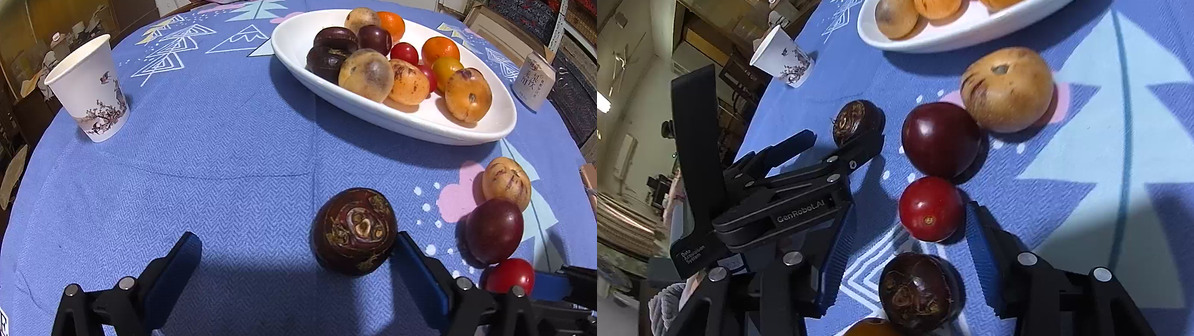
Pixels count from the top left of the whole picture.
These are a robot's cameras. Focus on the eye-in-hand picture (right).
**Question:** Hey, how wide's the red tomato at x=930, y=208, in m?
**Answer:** 0.030 m.

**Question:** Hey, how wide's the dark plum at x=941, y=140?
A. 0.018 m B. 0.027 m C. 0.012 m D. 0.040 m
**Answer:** D

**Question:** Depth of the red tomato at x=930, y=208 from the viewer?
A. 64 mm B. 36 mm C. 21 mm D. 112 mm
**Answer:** D

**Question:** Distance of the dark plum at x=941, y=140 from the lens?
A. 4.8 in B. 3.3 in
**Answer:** A

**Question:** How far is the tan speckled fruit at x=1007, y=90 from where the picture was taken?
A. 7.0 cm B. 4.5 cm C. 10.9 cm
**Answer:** C

